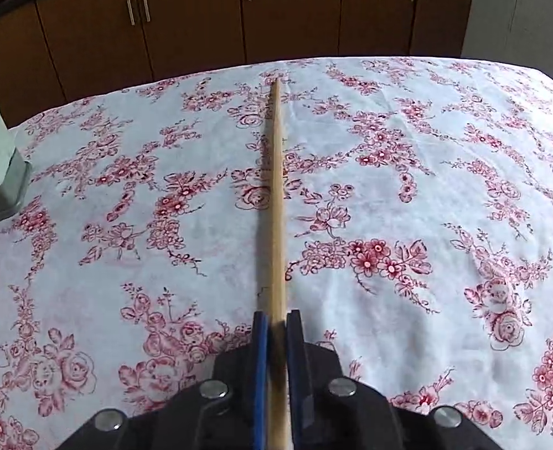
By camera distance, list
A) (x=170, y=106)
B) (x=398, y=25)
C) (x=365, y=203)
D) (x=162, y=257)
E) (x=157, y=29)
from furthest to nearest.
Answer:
(x=398, y=25)
(x=157, y=29)
(x=170, y=106)
(x=365, y=203)
(x=162, y=257)

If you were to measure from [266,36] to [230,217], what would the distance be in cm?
129.9

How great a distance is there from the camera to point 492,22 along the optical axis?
1.191 m

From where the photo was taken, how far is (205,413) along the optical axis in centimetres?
6.5

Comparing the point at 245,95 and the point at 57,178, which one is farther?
the point at 245,95

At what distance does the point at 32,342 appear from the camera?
0.398 feet

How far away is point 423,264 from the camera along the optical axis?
0.149 m

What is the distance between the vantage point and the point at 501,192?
18.5 cm

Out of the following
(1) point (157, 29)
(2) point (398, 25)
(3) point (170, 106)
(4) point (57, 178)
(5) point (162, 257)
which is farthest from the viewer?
(2) point (398, 25)

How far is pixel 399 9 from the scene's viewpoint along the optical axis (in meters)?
1.239

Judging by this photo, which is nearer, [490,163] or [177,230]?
[177,230]

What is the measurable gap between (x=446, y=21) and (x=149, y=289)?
181.7 cm

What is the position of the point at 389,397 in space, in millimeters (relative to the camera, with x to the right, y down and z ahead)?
(42, 64, 110)

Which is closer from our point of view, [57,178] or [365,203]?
[365,203]

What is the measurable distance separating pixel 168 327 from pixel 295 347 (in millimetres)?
63

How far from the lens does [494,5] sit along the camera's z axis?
3.689 ft

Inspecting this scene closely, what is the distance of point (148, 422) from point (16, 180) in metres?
0.206

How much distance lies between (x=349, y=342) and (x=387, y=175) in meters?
0.107

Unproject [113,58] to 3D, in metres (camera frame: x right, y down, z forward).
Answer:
(-0.620, -0.644, 1.085)

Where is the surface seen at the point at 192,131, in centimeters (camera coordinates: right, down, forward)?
(-5.8, -6.5, 22.5)

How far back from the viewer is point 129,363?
0.119m

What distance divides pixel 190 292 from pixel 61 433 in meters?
0.085

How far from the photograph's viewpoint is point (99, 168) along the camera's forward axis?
0.202 metres
